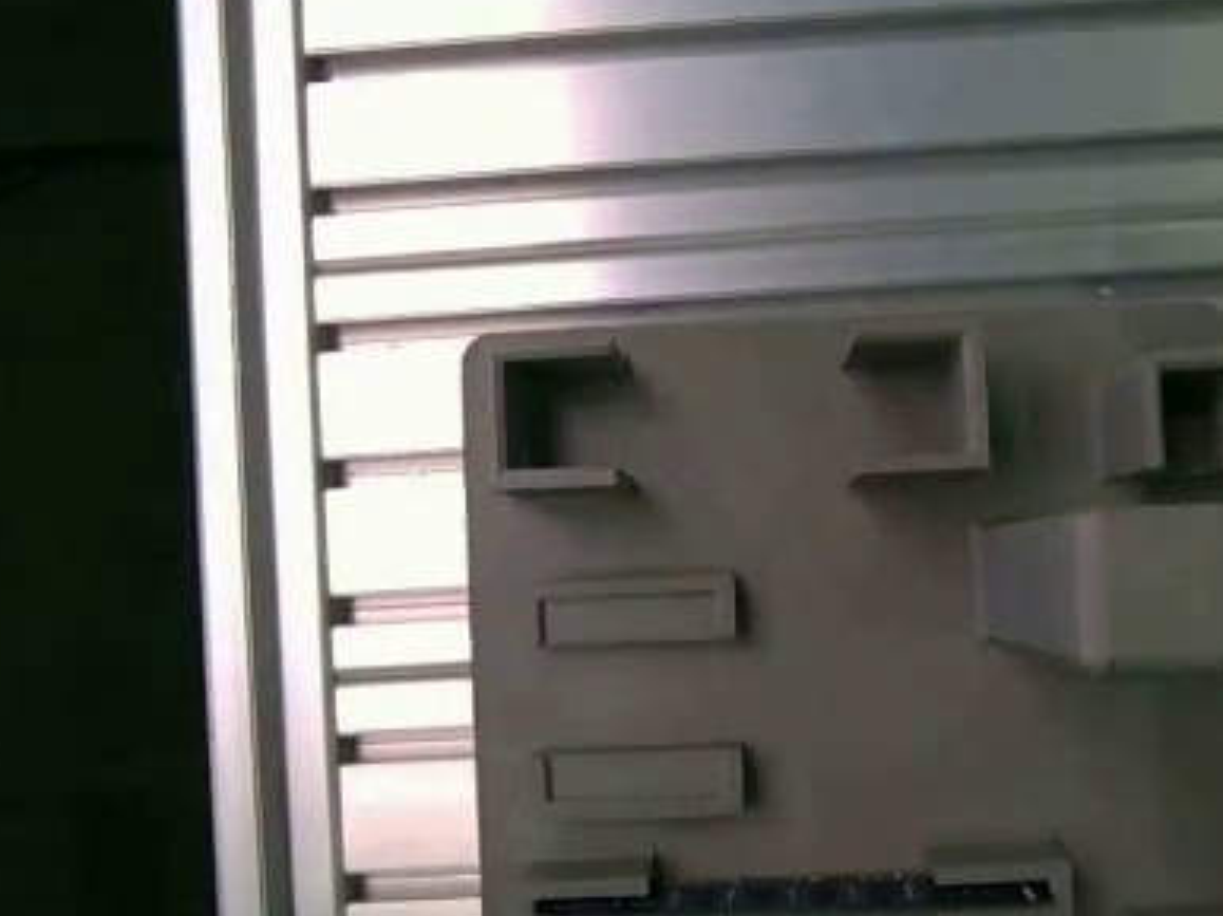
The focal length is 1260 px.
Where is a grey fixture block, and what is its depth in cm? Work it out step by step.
Position in the image: (1113, 591)
Opposite edges: (1109, 509), (1114, 670)
Size in the image = sqrt((1114 - 1109)^2 + (670 - 509)^2) = 161 px
Actual size ≈ 2.7 cm
Distance = focal length * actual size / size in the image = 1260 * 2.7 / 161 = 21.1 cm
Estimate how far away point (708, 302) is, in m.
0.361
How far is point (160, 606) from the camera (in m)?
1.175
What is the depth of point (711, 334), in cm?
35.4
